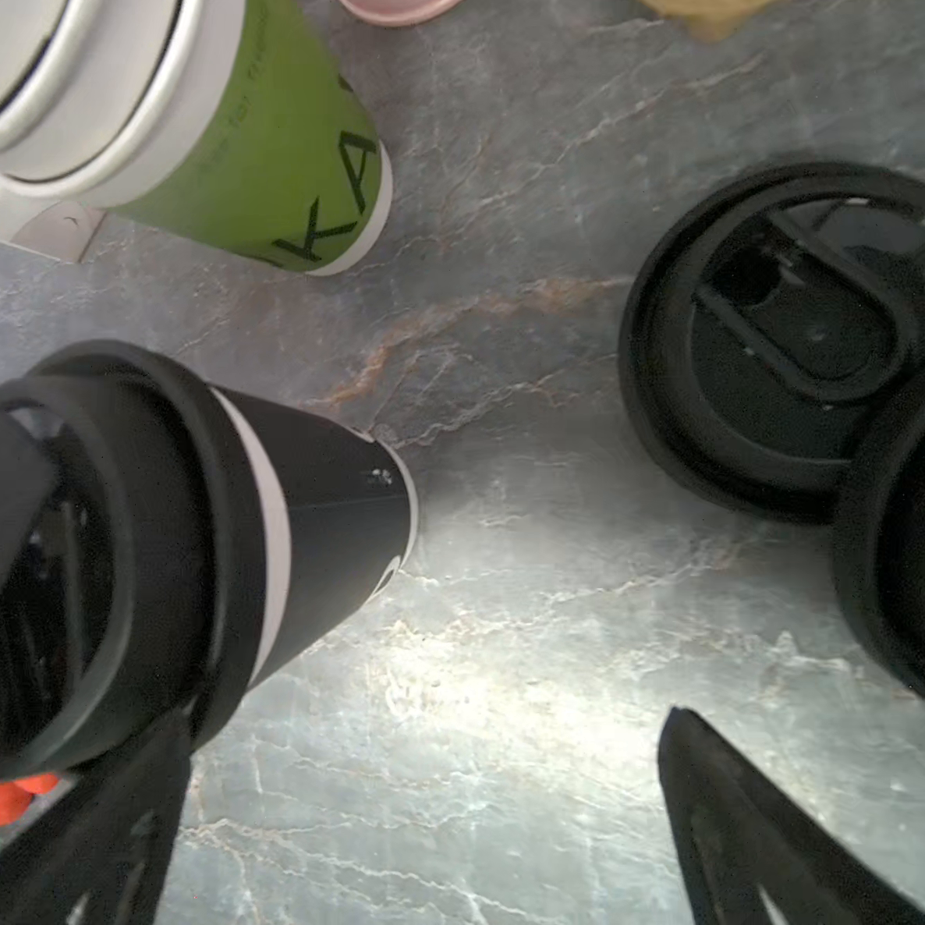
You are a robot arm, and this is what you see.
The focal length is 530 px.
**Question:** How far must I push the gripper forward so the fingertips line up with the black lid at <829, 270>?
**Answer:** 0.069 meters.

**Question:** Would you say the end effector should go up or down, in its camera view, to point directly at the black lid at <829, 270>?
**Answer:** Up.

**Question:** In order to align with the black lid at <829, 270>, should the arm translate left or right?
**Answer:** Right.

